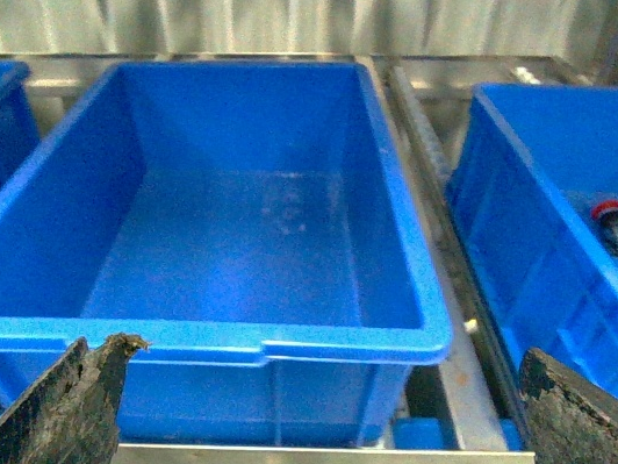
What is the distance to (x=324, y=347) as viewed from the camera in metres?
0.275

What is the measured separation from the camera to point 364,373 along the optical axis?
0.327 metres

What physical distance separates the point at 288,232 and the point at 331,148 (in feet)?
0.601

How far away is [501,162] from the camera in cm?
53.5

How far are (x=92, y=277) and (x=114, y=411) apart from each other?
19.57 inches

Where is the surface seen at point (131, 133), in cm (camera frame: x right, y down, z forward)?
(-27.3, -15.2, 70.5)

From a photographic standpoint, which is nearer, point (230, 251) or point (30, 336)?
point (30, 336)

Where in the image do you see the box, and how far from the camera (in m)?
(517,202), 0.492 m

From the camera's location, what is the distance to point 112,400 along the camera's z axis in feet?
0.291

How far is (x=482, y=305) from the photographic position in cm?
51.5

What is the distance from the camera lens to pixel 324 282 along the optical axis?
1.891ft

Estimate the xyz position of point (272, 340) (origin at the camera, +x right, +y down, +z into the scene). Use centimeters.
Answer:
(-2.2, 6.5, 27.5)

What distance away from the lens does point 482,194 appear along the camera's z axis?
582 millimetres

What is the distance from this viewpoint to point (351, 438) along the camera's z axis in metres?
0.397

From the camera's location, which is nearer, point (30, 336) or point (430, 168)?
point (30, 336)

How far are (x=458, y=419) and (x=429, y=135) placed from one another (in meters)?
0.517

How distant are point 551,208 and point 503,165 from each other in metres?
0.119

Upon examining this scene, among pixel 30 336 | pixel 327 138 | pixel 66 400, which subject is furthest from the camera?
pixel 327 138
